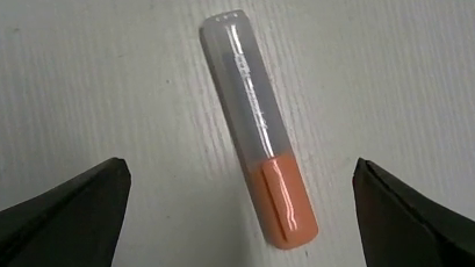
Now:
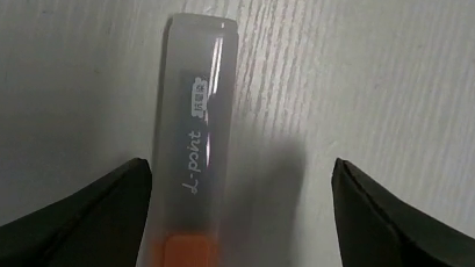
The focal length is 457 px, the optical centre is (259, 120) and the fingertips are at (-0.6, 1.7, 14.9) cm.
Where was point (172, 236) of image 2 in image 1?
[264, 162]
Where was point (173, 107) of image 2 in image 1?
[227, 80]
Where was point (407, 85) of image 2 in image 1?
[369, 9]
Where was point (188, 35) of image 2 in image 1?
[218, 29]
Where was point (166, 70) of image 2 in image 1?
[213, 60]
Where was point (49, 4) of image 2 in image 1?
[120, 49]
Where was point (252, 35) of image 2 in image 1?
[255, 17]
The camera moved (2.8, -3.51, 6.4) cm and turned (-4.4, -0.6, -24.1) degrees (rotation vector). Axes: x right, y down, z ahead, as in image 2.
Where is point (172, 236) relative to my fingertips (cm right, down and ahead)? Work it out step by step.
In image 1: (264, 162)
Lens distortion: small
With the camera's turn undone = (264, 162) rotated by (4.4, 0.6, 24.1) degrees = (258, 127)
Shift in y = 127 - 236 = -109 px
Pixels from centre = 127 - 120 = 7 px
Depth = (focal length · move down - pixels from centre · move ahead) / shift = (457 · (-3.51) - 7 · 6.4) / (-109) = (-1604.07 - 44.8) / (-109) = -1648.87 / (-109) = 15.1 cm
Right of the camera = (x - centre x) · depth / focal length = (172 - 259) · 15.1 / 457 = -2.9 cm
Down from the camera = (y - centre y) · depth / focal length = (236 - 120) · 15.1 / 457 = 3.8 cm
From the fingertips = (right, down, depth) - fingertips = (-2.9, 3.8, 15.1) - (-0.6, 1.7, 14.9) = (-2.3, 2.1, 0.2) cm
Would the fingertips close on that exact spot? maybe
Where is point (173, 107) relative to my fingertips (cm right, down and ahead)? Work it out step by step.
In image 1: (227, 80)
Lens distortion: small
With the camera's turn undone = (227, 80) rotated by (4.4, 0.6, 24.1) degrees = (258, 37)
Shift in x = 258 - 173 = 85 px
Pixels from centre = 258 - 259 = -1 px
Depth = (focal length · move right - pixels from centre · move ahead) / shift = (457 · 2.8 - (-1) · 6.4) / 85 = (1279.6 - (-6.4)) / 85 = 1286 / 85 = 15.1 cm
Right of the camera = (x - centre x) · depth / focal length = (173 - 259) · 15.1 / 457 = -2.8 cm
Down from the camera = (y - centre y) · depth / focal length = (107 - 120) · 15.1 / 457 = -0.4 cm
From the fingertips = (right, down, depth) - fingertips = (-2.8, -0.4, 15.1) - (-0.6, 1.7, 14.9) = (-2.2, -2.1, 0.2) cm
Would the fingertips close on that exact spot? no
